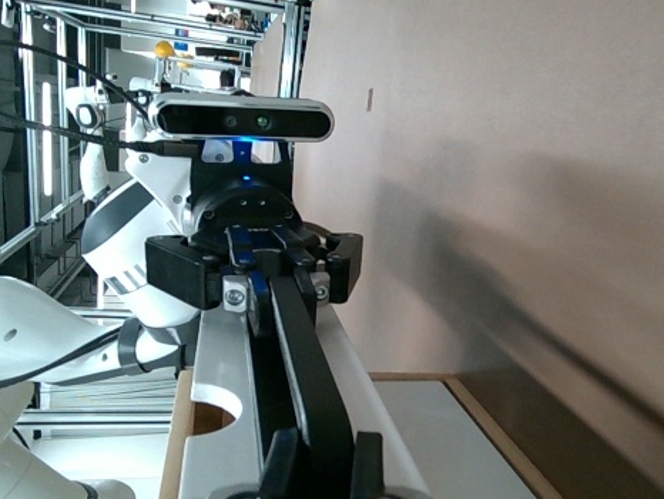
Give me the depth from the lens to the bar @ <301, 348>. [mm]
185 mm
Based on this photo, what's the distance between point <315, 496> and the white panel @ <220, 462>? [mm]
47 mm
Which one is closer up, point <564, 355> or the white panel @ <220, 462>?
the white panel @ <220, 462>
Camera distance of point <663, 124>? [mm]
234 mm
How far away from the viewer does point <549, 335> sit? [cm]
30.7 cm
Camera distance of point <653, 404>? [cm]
22.8 cm
